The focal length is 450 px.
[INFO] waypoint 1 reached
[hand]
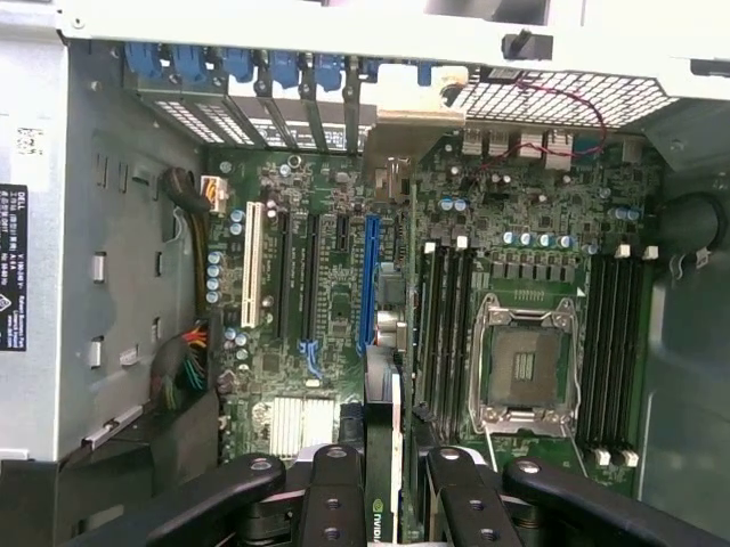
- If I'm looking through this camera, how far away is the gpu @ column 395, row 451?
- approx. 13.0 centimetres
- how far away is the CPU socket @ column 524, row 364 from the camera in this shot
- approx. 32.4 centimetres
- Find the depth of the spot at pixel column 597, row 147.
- approx. 31.0 centimetres
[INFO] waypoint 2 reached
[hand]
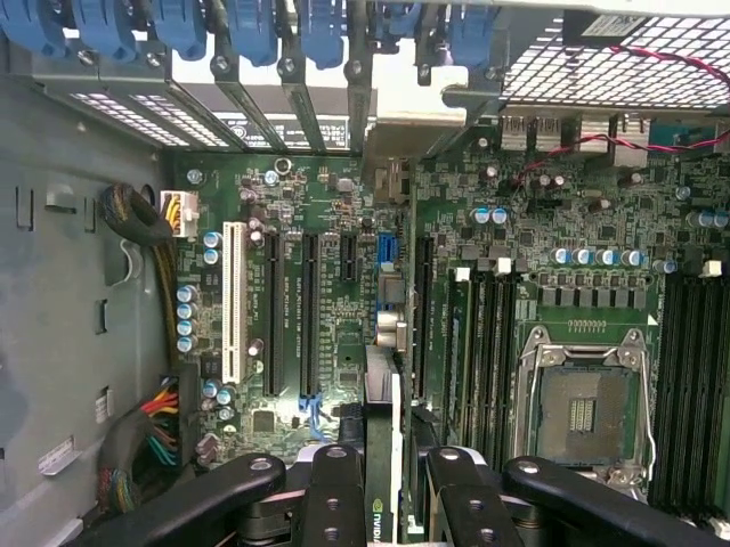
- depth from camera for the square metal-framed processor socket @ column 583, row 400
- approx. 25.6 centimetres
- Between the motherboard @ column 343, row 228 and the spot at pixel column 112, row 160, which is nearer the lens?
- the spot at pixel column 112, row 160
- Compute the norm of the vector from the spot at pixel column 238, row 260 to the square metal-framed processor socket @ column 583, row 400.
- approx. 20.8 centimetres
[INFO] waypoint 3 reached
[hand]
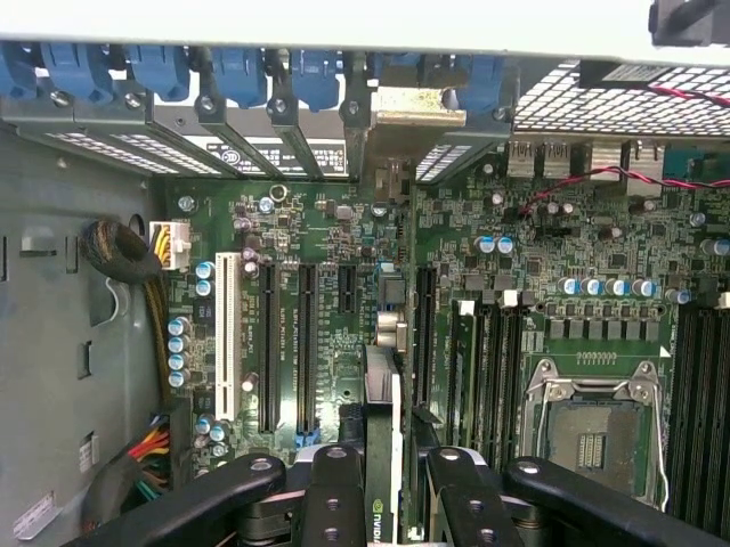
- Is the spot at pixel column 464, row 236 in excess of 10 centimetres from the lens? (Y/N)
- Y
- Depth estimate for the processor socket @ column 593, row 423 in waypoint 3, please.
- approx. 24.3 centimetres
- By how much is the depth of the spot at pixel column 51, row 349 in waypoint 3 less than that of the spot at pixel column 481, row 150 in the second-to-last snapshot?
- 8.3 centimetres
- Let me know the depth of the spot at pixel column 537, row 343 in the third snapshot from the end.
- approx. 32.3 centimetres
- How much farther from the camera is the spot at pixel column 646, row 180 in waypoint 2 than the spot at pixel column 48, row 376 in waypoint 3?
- 9.0 centimetres
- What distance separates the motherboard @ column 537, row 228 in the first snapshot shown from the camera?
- approx. 32.1 centimetres
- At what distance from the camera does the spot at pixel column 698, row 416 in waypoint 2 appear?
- approx. 25.7 centimetres
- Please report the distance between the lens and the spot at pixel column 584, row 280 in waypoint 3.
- approx. 23.8 centimetres
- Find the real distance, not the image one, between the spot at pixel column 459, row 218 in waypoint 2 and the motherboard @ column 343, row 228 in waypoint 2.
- approx. 6.4 centimetres
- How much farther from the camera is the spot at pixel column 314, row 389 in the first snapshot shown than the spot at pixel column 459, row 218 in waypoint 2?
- 7.4 centimetres
